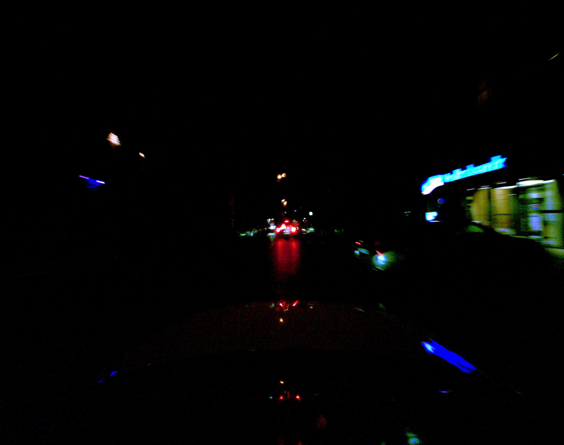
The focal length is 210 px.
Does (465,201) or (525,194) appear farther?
(465,201)

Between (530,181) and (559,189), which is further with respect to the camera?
(530,181)

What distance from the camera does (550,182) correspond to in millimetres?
8749

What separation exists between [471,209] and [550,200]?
2.76 metres

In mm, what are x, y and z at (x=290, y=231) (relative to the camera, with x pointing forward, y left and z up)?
(23627, -545, -1192)

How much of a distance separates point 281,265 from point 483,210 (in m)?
11.2

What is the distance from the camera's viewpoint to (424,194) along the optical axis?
54.4ft

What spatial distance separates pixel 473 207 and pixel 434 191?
4.52 meters

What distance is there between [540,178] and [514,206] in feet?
4.46

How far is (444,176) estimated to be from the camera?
12.3 meters

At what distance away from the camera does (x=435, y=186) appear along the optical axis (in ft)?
43.2

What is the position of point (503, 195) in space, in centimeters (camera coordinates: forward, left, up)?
(1099, -1131, 132)

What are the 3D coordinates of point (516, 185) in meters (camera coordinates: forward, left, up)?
(9.14, -10.00, 1.52)

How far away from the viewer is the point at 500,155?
9.90 meters

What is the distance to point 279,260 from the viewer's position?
8.63 m

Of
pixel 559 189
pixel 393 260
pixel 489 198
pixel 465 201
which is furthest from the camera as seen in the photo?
pixel 465 201

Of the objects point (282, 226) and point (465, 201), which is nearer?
point (465, 201)

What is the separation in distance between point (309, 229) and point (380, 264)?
2147 centimetres

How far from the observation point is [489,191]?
1033cm

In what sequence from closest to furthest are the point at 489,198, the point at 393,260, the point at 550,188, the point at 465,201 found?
the point at 393,260 → the point at 550,188 → the point at 489,198 → the point at 465,201

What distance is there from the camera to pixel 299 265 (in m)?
7.81

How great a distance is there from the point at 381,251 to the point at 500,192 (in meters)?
10.7

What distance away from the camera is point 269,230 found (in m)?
39.8
